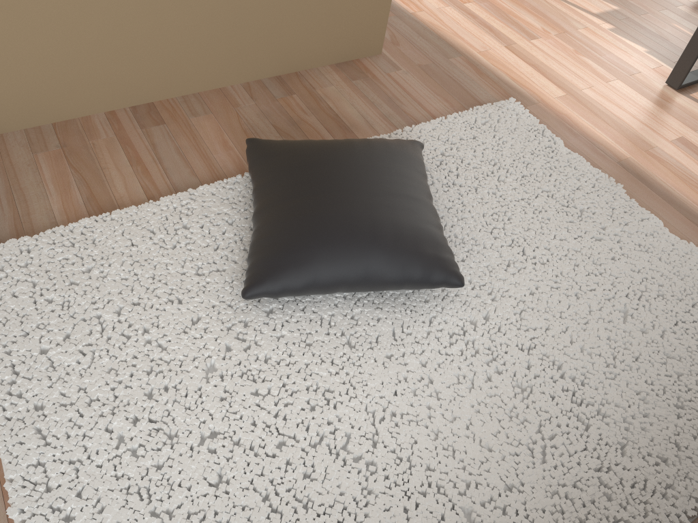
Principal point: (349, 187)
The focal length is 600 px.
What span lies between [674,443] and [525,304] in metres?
0.47

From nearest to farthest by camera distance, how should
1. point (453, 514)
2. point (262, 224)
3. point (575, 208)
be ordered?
point (453, 514), point (262, 224), point (575, 208)

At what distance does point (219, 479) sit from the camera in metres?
1.26

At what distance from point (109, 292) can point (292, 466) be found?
2.12 feet

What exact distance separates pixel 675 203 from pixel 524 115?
2.07 feet

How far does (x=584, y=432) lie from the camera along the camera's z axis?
1424 millimetres

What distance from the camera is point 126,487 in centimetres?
121

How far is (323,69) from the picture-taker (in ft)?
8.15

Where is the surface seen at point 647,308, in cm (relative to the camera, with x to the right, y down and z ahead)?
(86, 35, 173)

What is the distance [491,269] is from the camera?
176 centimetres

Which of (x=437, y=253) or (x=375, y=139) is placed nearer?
(x=437, y=253)

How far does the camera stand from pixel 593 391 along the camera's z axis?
1506 mm

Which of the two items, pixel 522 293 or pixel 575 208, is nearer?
pixel 522 293

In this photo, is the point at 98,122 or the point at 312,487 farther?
the point at 98,122

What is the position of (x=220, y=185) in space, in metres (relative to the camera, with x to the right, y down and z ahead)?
(-0.40, -0.01, 1.86)

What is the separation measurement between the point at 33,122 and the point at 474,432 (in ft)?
5.43

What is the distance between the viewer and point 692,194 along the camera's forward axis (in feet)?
7.23

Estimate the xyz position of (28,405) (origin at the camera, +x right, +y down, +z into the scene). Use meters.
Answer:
(-0.69, 0.47, 1.30)

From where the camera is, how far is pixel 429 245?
1.59m

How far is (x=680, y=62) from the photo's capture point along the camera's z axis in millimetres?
2691

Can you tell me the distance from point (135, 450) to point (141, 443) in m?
0.02

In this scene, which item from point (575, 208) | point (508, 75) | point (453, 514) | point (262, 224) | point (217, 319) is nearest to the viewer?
point (453, 514)

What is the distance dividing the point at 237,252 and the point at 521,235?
87 cm
